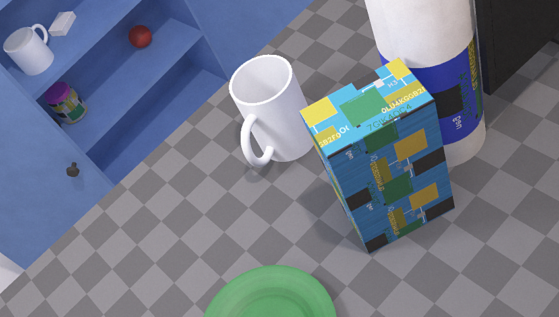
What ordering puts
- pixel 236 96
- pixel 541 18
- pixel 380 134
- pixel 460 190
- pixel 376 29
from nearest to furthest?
pixel 380 134 < pixel 376 29 < pixel 541 18 < pixel 460 190 < pixel 236 96

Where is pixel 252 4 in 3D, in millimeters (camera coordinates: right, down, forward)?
(-71, -412, 1705)

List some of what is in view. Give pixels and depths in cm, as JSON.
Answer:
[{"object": "mug", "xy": [272, 114], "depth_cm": 67.2}, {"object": "box", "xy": [383, 153], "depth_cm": 53.0}]

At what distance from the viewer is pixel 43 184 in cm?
144.9

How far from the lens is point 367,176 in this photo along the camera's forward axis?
1.783 feet

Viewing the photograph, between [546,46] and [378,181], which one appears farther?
[546,46]

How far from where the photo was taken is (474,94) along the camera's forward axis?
599 mm

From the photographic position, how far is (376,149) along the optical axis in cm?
52.3

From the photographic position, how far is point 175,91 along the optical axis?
83.30 inches

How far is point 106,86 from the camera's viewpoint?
187.4cm

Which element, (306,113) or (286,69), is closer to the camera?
(306,113)

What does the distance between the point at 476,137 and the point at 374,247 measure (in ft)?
0.502

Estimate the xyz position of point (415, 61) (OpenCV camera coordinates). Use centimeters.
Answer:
(11.6, -8.3, 54.5)

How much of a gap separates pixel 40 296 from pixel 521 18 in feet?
1.939

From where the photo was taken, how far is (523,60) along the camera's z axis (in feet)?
1.983

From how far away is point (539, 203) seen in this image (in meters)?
0.612

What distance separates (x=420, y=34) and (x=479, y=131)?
0.172m

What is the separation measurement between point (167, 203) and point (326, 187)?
0.638 feet
